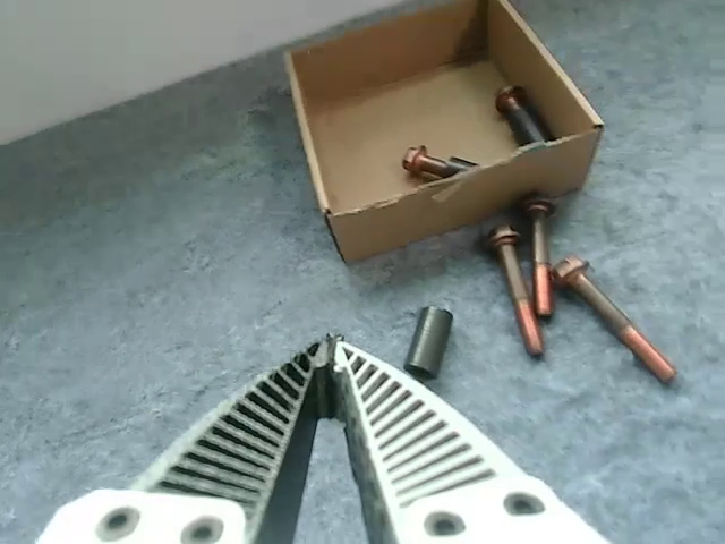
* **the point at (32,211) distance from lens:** 39.8 cm
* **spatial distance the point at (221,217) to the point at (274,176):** 4.7 cm
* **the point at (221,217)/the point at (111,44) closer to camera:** the point at (221,217)
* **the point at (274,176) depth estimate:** 36.4 cm
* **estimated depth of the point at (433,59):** 38.0 cm
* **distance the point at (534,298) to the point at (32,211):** 37.5 cm
